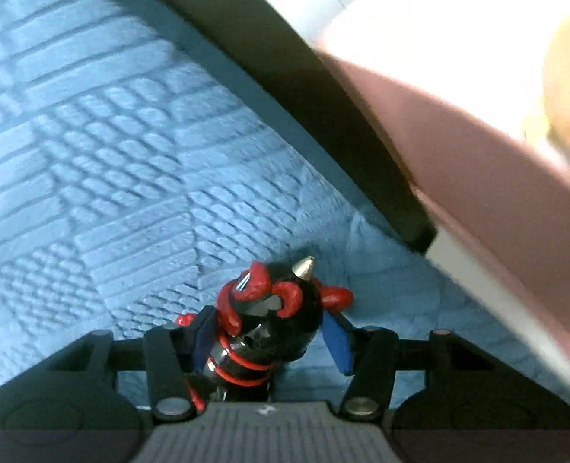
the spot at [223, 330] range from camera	12 cm
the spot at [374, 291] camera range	19 cm
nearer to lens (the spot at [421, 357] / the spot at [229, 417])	the spot at [229, 417]
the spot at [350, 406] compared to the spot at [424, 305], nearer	the spot at [350, 406]
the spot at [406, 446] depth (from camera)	5 cm
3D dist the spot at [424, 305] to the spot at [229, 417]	16 cm
